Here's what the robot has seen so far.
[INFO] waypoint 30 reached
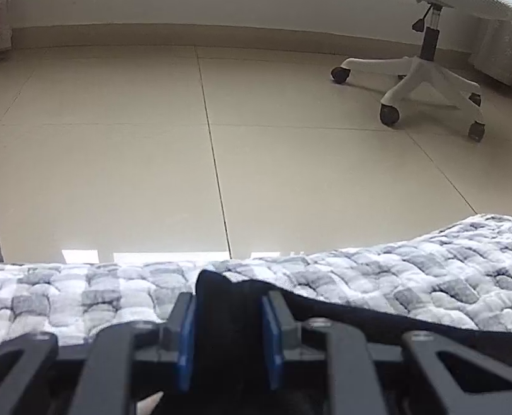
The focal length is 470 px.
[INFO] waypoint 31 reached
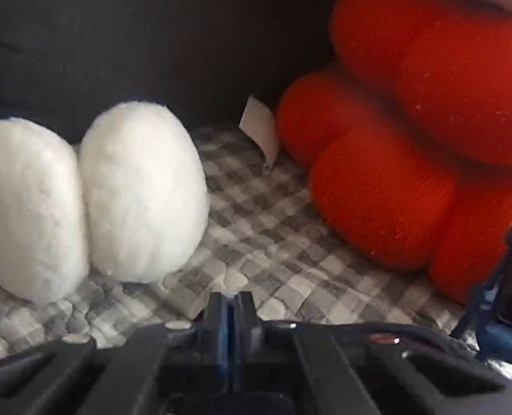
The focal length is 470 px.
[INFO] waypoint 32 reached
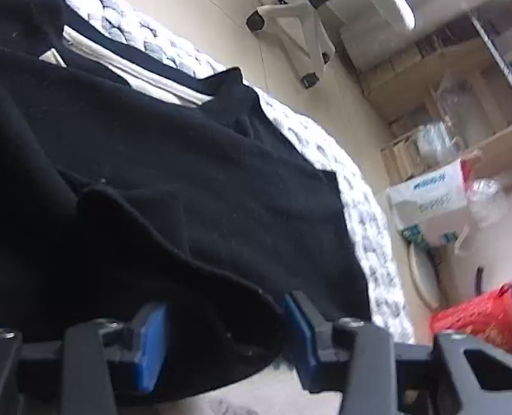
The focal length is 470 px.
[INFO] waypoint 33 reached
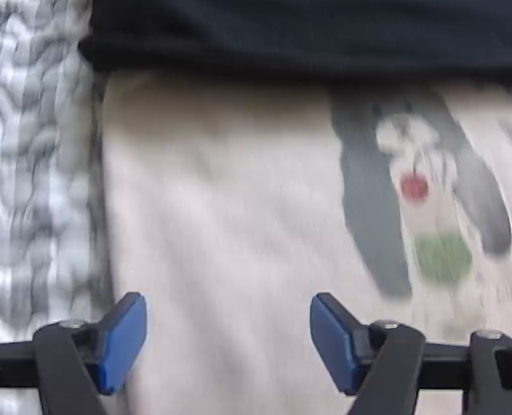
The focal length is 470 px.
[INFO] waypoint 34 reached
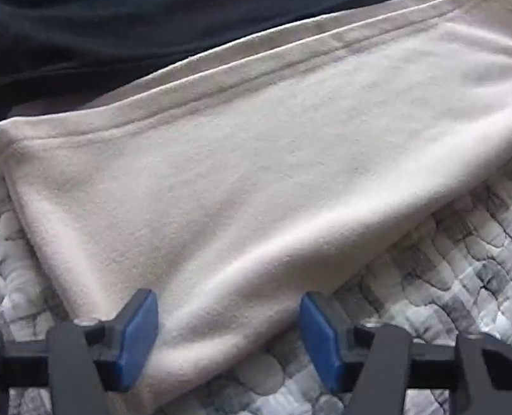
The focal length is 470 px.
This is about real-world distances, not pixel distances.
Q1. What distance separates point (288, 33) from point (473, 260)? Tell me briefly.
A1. About 0.5 feet, straight-line.

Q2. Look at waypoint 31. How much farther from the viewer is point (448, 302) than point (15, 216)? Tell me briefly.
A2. Approximately 0.5 feet.

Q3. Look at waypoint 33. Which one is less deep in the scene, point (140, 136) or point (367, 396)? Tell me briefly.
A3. point (367, 396)

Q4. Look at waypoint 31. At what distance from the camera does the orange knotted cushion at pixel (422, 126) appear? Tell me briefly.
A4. Around 1.2 feet.

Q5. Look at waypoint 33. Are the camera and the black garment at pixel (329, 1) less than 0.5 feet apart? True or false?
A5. False

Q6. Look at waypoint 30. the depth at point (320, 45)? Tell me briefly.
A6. Close to 6.3 feet.

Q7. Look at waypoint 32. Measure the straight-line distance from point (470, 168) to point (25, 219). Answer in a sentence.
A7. They're about 6.5 feet apart.

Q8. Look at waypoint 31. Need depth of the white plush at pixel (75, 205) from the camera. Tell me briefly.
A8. Maybe 0.8 feet.

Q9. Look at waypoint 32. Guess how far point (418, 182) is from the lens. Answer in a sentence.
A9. I'd say 6.1 feet.

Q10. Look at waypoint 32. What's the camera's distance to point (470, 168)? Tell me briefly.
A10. Around 6.0 feet.

